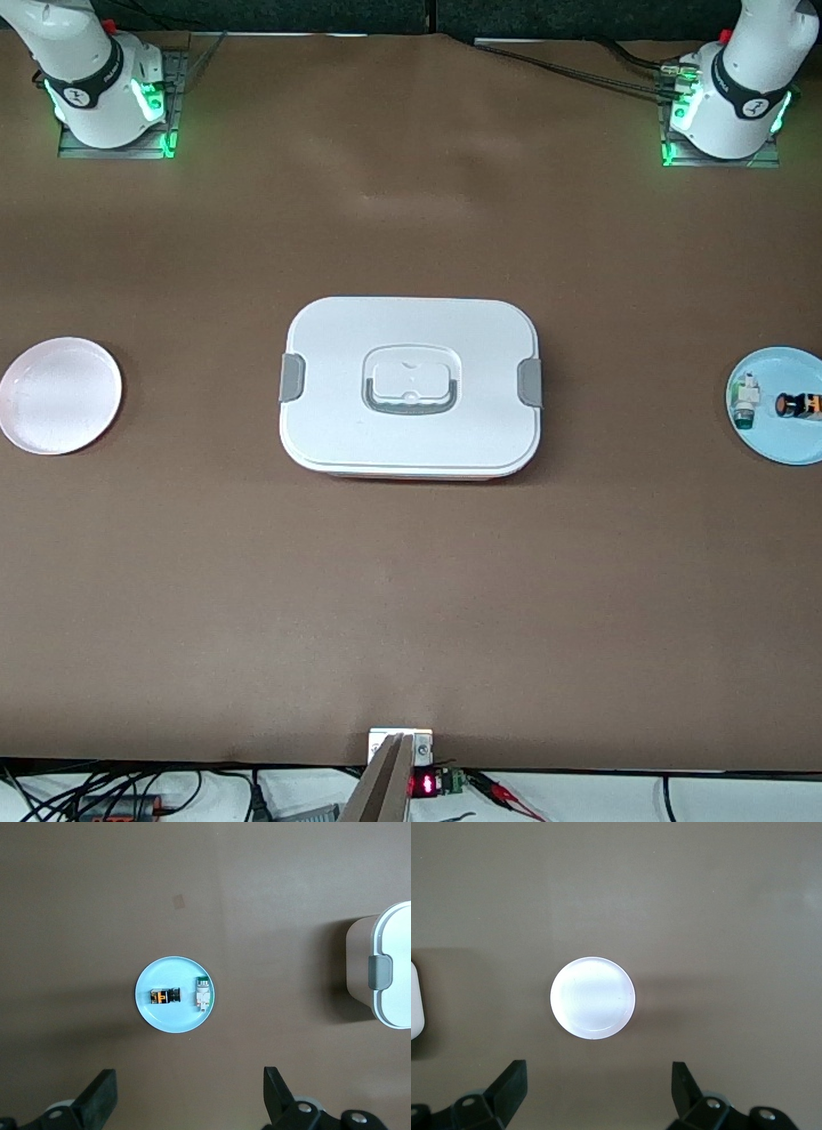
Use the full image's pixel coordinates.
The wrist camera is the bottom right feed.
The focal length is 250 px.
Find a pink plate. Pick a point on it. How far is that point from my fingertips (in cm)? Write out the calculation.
Where the fingertips would meet: pixel (601, 1067), depth ~ 16.4 cm
Pink plate: pixel (592, 998), depth ~ 55.7 cm
Forward = object depth - fingertip depth = 55.7 - 16.4 = 39.3 cm
Right of the fingertips ~ -4.7 cm
Down from the fingertips ~ -1.3 cm
Straight-line distance = sqrt(forward**2 + right**2 + down**2) = sqrt(39.3**2 + (-4.7)**2 + (-1.3)**2) = 39.6 cm
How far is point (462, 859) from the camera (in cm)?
51.7
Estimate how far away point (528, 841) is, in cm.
51.3
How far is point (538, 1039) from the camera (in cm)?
57.6
